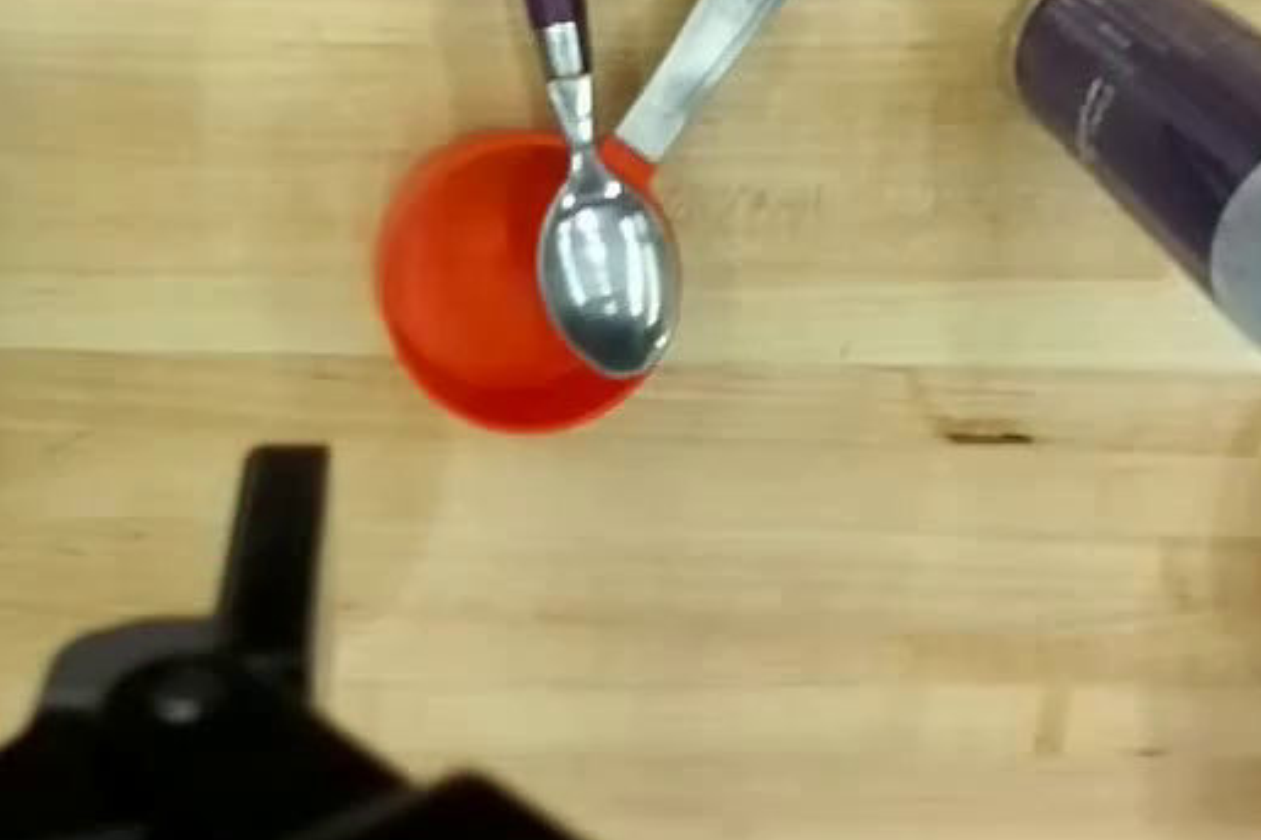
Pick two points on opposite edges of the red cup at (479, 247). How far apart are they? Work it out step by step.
Real span ~ 7.5 cm
Edge pixels: (445, 144), (540, 432)
Apparent span = sqrt((540 - 445)**2 + (432 - 144)**2) = 303 px
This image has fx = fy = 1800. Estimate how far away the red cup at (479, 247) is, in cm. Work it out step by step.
Depth = focal length * real span / apparent span = 1800 * 7.5 / 303 = 44.6 cm
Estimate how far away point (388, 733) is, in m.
0.541
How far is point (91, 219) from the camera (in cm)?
46.7
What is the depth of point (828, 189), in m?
0.479
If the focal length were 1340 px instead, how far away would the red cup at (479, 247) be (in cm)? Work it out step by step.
Depth = focal length * real span / apparent span = 1340 * 7.5 / 303 = 33.2 cm
